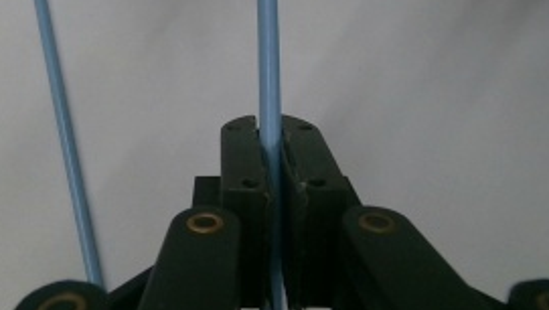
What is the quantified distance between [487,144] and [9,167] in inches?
6.24

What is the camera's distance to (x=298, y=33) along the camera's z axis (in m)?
0.15

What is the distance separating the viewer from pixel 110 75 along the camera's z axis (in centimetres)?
15.2

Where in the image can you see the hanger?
(268,37)

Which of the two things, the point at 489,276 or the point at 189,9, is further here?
the point at 189,9

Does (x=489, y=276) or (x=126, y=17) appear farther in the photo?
(x=126, y=17)

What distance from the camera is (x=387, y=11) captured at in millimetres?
155

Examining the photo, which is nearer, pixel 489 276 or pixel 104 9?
pixel 489 276

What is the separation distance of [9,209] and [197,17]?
95 millimetres

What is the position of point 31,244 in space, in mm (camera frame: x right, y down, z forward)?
(-81, 30, 139)

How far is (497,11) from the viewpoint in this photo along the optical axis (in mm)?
154

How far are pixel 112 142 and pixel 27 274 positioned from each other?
0.166 ft

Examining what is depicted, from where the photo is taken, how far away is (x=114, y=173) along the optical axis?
0.472ft

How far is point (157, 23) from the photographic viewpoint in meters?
0.16

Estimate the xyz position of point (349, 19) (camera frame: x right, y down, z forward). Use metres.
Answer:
(0.026, -0.048, 0.155)

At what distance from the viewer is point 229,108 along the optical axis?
5.84 inches

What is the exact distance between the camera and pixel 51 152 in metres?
0.15

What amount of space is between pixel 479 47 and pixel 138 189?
12.2 centimetres
